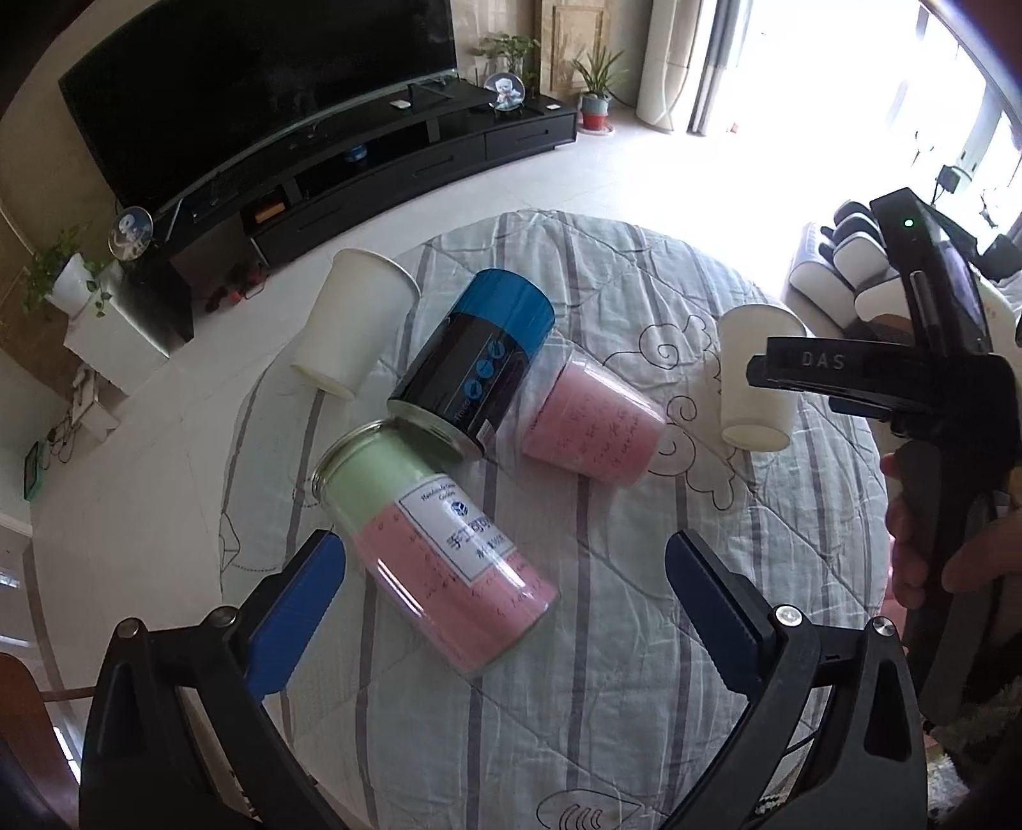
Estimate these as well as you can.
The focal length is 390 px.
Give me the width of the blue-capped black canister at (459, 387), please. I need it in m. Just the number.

0.060

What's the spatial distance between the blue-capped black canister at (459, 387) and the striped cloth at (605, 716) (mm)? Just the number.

215

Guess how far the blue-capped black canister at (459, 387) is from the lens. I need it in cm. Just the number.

20.8

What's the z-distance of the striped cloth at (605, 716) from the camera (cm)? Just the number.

18.2

